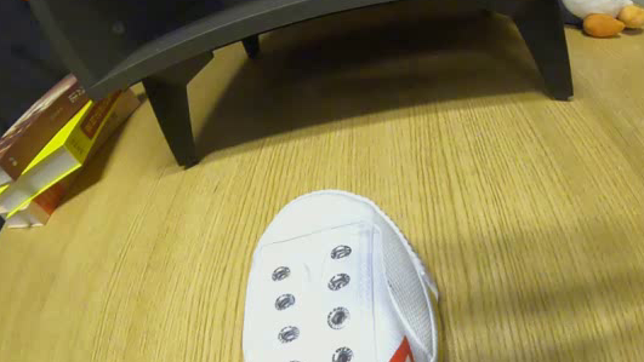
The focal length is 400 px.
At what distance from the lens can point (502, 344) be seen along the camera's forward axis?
5.29 inches

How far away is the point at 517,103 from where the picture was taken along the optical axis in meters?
0.25

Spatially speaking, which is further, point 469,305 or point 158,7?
point 158,7

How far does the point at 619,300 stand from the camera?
0.413 feet

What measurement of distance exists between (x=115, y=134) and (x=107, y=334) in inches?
13.33

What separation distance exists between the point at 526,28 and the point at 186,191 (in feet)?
0.91

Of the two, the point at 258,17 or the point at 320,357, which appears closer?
the point at 320,357

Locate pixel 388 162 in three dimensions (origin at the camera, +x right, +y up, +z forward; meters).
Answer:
(0.040, 0.013, 0.239)

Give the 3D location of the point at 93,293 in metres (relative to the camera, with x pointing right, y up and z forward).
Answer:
(-0.179, -0.084, 0.257)

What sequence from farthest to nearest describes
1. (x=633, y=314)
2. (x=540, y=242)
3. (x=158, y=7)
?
(x=158, y=7) → (x=540, y=242) → (x=633, y=314)

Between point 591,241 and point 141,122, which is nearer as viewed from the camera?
point 591,241

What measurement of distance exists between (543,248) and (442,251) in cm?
4.9

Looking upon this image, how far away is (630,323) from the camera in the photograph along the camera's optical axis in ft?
0.38

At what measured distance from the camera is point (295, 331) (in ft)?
0.45

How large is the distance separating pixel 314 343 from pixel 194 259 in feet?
0.43

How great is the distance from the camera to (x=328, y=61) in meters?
0.39

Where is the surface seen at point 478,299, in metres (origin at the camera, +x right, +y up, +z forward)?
(0.067, -0.058, 0.154)

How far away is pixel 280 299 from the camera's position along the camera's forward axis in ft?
0.49

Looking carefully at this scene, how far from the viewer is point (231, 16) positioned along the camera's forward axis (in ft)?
0.79

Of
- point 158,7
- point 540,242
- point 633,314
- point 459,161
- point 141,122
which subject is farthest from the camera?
point 141,122

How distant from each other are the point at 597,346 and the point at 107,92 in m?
0.33

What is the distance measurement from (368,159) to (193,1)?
1.039 feet

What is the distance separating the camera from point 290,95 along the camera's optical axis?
35.2cm
